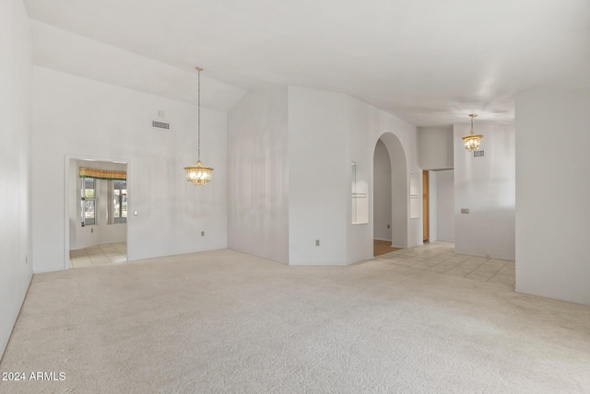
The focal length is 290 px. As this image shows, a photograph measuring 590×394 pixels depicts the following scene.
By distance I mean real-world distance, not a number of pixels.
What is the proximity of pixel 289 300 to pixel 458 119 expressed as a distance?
19.1ft

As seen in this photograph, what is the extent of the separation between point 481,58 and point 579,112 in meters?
1.55

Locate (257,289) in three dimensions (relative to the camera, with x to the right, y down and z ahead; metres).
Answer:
(-0.55, 1.36, 4.30)

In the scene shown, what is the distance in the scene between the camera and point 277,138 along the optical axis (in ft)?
20.1

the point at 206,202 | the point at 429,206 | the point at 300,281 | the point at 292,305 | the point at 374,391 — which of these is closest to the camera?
the point at 374,391

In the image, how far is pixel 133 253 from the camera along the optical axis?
6.31m

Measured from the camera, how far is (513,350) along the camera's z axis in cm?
259

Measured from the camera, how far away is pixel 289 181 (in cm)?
589

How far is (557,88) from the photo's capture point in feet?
13.4

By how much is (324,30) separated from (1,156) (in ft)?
11.3

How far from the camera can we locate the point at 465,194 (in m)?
7.23

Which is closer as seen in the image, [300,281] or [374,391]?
[374,391]

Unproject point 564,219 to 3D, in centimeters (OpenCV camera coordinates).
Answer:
(364, 30, 396)

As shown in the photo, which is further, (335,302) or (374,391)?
(335,302)

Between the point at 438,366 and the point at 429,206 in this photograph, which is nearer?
the point at 438,366

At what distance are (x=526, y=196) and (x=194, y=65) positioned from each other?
5.71 meters

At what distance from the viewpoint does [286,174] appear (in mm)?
5934

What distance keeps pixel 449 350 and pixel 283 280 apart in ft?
8.79

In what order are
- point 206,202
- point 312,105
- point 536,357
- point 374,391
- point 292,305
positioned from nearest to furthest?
1. point 374,391
2. point 536,357
3. point 292,305
4. point 312,105
5. point 206,202

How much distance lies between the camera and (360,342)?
272 cm

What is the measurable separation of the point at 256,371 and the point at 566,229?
14.4 ft

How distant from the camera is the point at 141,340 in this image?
9.02 feet

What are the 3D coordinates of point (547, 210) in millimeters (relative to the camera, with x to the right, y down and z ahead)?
(3522, 187, 4098)
